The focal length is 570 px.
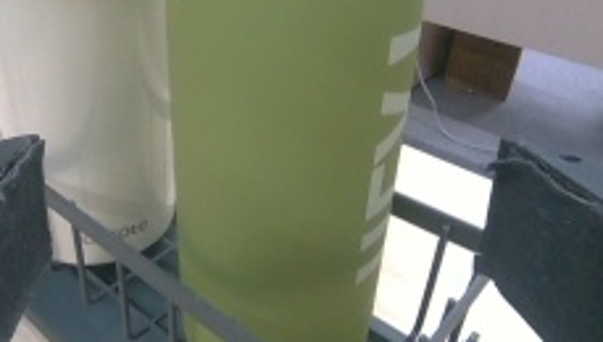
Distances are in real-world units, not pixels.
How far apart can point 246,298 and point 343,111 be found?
2.64 inches

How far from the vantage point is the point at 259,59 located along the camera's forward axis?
5.25 inches

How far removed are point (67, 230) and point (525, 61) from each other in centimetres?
236.2

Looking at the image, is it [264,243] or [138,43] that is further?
[138,43]

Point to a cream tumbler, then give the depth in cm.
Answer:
(56, 9), 18.1 cm

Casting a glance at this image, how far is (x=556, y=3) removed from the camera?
149.2cm

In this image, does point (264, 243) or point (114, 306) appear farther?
point (114, 306)

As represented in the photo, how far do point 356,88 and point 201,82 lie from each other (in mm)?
39

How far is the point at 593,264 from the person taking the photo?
0.084 meters

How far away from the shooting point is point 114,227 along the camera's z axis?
0.244m

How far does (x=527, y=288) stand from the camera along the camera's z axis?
9.7 centimetres

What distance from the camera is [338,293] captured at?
0.178 meters

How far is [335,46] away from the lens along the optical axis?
0.133 meters

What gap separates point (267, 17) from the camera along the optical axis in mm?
128

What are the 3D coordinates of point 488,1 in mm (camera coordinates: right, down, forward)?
(487, -453, 1575)

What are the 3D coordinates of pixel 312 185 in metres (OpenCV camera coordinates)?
(0.002, 0.004, 0.152)

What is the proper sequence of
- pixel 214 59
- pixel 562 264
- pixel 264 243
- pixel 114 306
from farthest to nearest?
1. pixel 114 306
2. pixel 264 243
3. pixel 214 59
4. pixel 562 264

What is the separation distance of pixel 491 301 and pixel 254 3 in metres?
0.256
